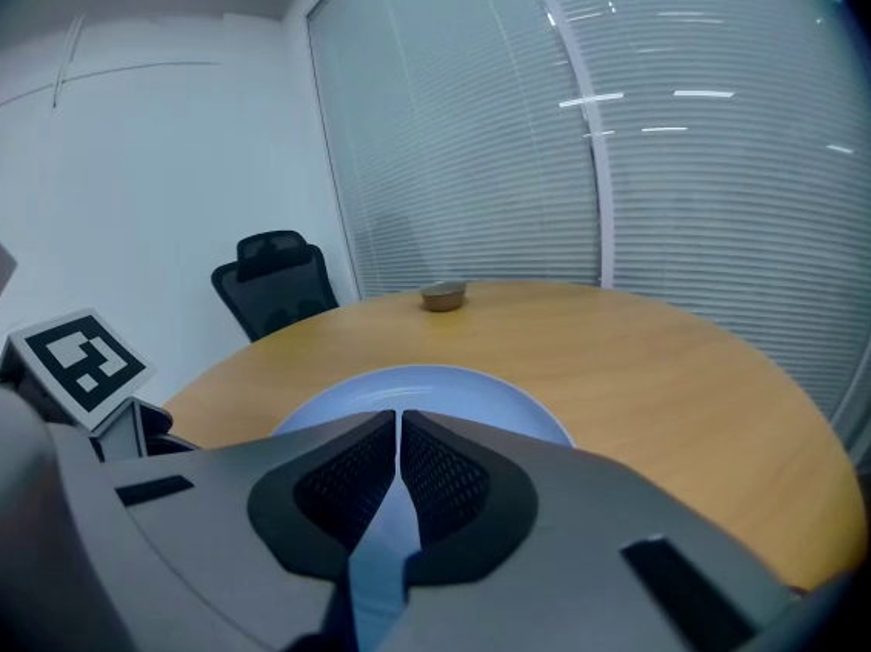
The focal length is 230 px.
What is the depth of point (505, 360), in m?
0.30
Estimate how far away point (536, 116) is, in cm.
49.2
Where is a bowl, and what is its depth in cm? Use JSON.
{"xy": [443, 297], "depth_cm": 49.6}
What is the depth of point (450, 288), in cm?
56.1
